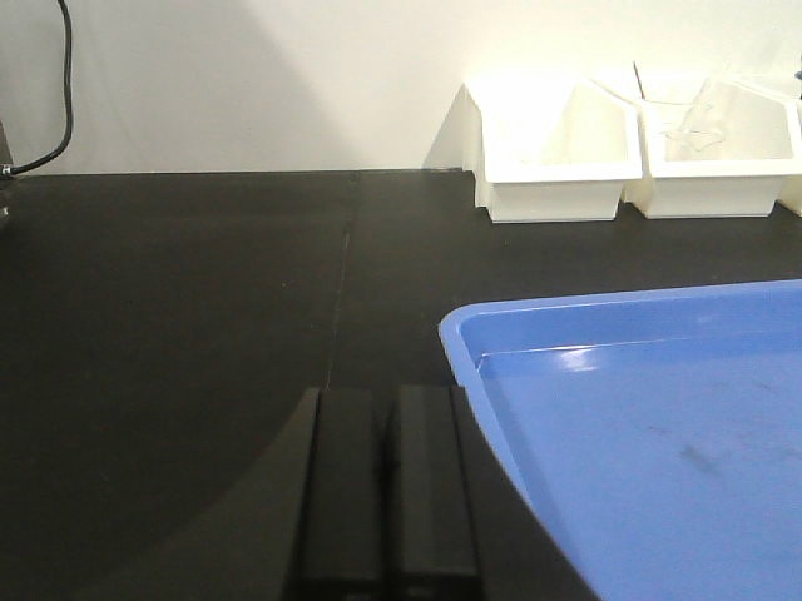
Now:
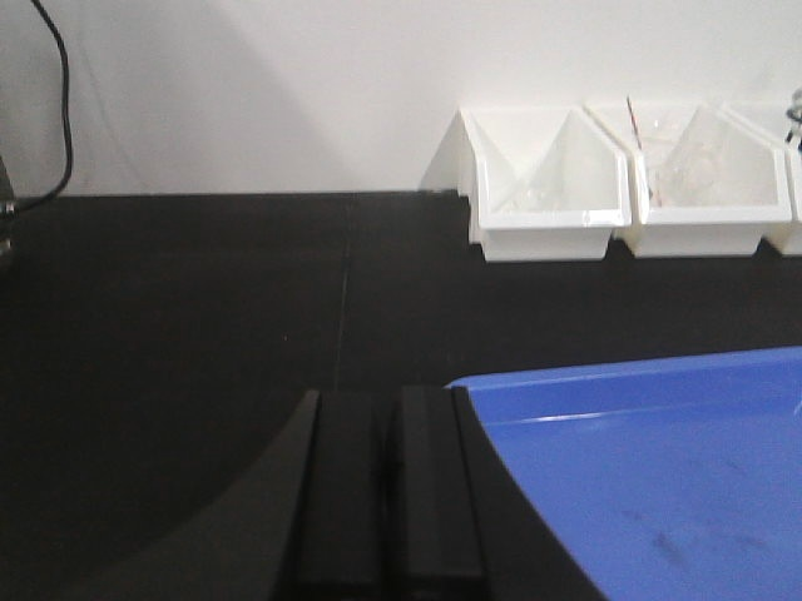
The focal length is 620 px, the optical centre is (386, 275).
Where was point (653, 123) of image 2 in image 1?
[662, 91]
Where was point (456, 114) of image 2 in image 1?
[461, 87]
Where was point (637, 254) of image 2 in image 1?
[648, 214]
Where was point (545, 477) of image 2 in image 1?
[561, 399]
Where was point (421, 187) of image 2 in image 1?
[425, 166]
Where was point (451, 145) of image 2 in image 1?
[455, 122]
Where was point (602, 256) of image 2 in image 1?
[612, 216]
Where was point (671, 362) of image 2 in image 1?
[691, 289]
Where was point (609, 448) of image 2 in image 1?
[629, 373]
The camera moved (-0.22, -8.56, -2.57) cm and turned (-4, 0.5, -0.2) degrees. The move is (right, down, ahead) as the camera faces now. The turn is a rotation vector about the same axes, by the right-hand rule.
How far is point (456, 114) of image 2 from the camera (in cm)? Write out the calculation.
Same point in image 1: (461, 87)
Lens distortion: small
With the camera's turn undone = (461, 87) rotated by (4, -0.5, 0.2) degrees = (458, 39)
Shift in y = 39 − 114 = -75 px
Pixels from centre = 39 − 275 = -236 px
Depth = (focal length × move down − pixels from centre × move ahead) ÷ shift = (620 × (-8.56) − (-236) × (-2.57)) ÷ (-75) = (-5307.2 − 606.52) ÷ (-75) = -5913.72 ÷ (-75) = 78.8 cm
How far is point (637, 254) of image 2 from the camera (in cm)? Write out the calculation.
Same point in image 1: (648, 214)
Lens distortion: small
With the camera's turn undone = (648, 214) rotated by (4, -0.5, 0.2) degrees = (644, 171)
Shift in y = 171 − 254 = -83 px
Pixels from centre = 171 − 275 = -104 px
Depth = (focal length × move down − pixels from centre × move ahead) ÷ shift = (620 × (-8.56) − (-104) × (-2.57)) ÷ (-83) = (-5307.2 − 267.28) ÷ (-83) = -5574.48 ÷ (-83) = 67.2 cm
